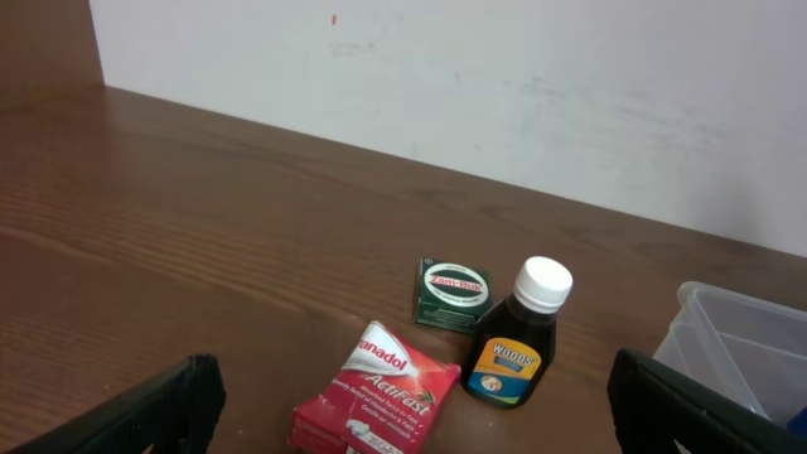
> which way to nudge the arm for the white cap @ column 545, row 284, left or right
Right.
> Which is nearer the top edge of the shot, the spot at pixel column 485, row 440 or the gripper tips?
The gripper tips.
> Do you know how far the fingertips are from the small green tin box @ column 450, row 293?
~24.7 cm.
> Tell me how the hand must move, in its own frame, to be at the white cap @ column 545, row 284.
7.9 cm right; 5.8 cm down; 12.3 cm forward.
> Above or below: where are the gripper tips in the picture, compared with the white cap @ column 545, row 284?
Below.
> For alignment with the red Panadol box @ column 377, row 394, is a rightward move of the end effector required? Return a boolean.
False
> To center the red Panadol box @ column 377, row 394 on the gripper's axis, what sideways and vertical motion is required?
1.6 cm left; 11.5 cm down.
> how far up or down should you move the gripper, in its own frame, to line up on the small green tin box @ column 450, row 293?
12.5 cm down.
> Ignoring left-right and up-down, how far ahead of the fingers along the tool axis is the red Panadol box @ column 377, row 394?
~9.7 cm.
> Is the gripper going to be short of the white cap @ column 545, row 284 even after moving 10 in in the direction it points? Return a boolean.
False
